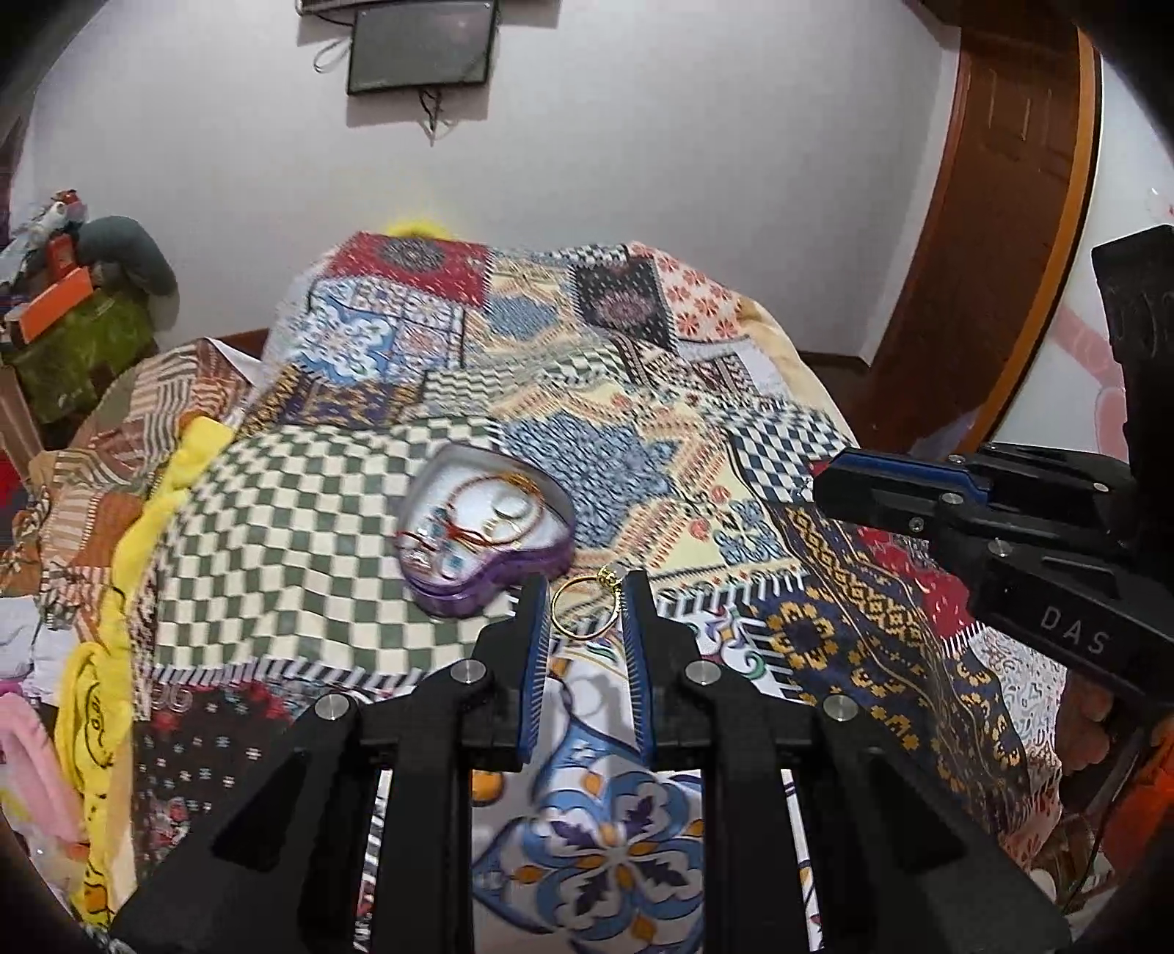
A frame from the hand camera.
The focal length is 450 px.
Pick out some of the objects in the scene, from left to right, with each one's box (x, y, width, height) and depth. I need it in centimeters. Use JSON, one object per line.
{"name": "patchwork bedspread", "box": [128, 234, 931, 719], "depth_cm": 32.8}
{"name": "purple heart-shaped box", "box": [397, 443, 178, 174], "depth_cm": 22.7}
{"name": "gold ring bracelet", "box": [550, 564, 71, 77], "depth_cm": 23.0}

